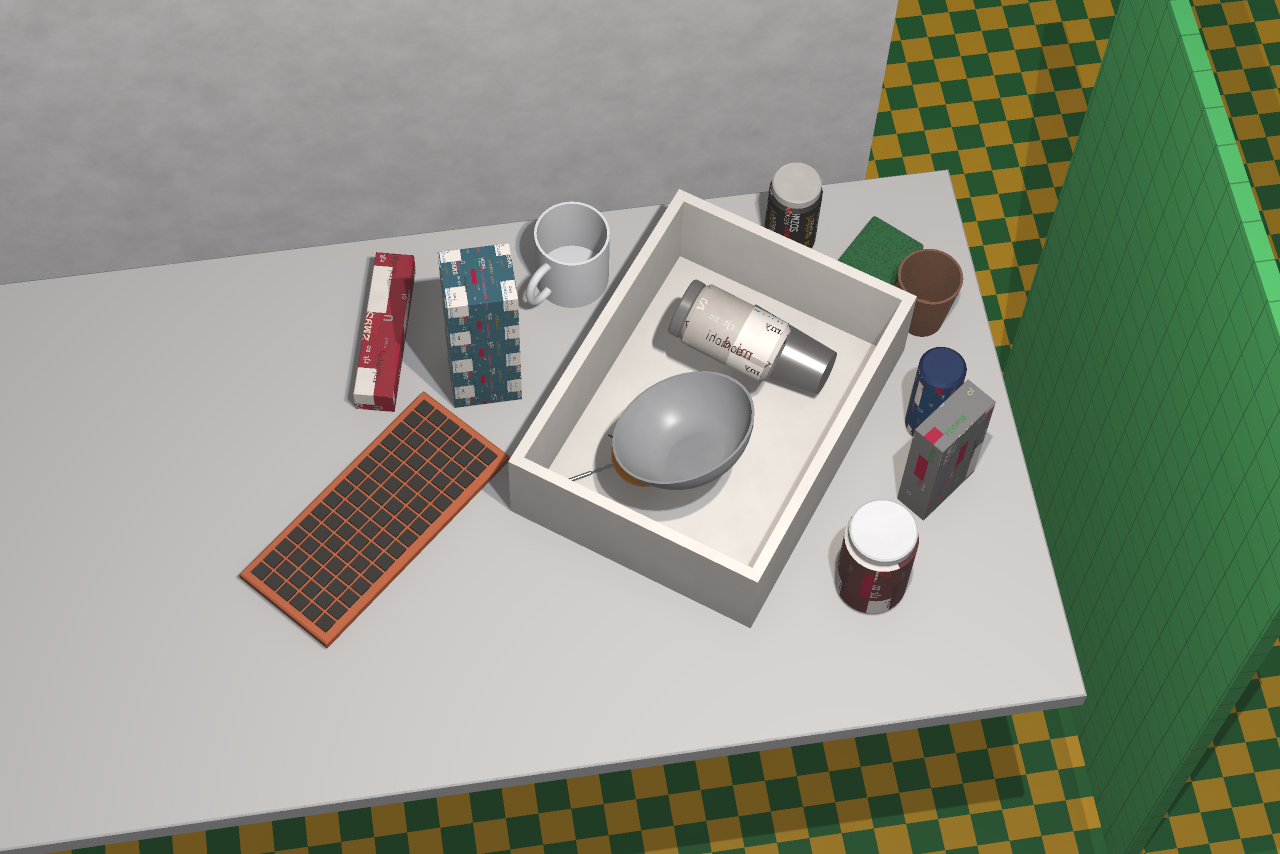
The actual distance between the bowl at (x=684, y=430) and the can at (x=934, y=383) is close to 0.28 m.
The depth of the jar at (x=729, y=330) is 2.69 m.
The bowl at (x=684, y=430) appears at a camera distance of 2.69 m.
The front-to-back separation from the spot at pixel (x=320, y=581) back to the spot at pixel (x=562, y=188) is 0.76 m.
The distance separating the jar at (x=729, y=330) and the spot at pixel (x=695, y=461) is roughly 0.15 m.
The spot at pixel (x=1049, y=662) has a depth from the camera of 2.66 m.
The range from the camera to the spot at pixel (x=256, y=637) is 2.65 m.
